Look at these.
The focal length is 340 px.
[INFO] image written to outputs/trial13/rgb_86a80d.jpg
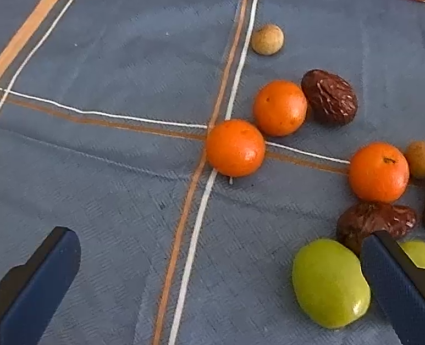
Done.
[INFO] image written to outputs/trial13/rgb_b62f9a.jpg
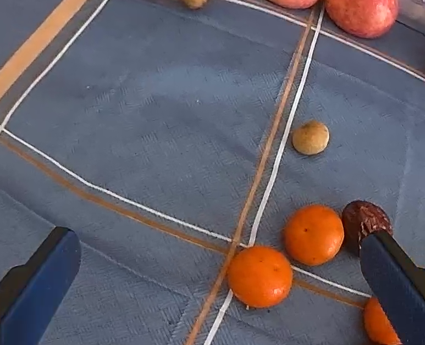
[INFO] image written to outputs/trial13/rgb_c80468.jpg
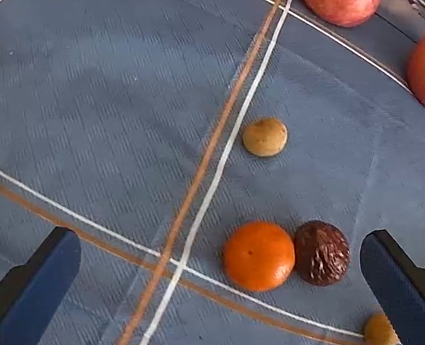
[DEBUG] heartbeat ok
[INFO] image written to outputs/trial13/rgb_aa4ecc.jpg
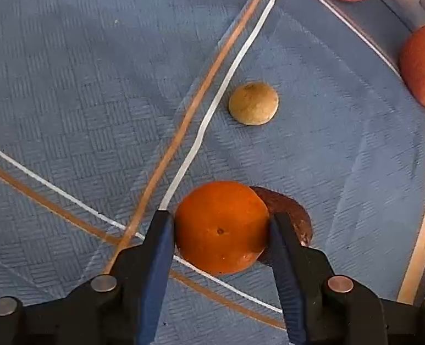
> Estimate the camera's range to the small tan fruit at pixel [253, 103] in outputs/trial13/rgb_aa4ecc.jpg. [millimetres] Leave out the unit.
172
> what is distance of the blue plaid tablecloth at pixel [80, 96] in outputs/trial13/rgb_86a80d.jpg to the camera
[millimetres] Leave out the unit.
250
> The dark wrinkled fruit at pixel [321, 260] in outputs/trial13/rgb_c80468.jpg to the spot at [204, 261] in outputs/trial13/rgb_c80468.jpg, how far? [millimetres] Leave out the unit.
61
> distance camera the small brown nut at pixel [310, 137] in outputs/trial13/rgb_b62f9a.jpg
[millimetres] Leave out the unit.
228
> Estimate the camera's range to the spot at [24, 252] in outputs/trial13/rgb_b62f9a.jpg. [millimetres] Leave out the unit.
188
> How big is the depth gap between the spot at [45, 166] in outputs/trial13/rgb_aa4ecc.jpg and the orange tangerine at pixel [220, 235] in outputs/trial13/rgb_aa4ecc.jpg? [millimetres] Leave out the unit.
22
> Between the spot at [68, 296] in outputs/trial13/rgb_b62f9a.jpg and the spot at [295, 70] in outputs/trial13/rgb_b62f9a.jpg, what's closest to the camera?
spot at [68, 296] in outputs/trial13/rgb_b62f9a.jpg
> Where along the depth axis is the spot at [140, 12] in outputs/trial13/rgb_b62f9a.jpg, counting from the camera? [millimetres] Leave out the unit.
282
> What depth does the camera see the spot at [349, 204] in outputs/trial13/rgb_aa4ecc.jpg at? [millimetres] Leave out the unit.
206
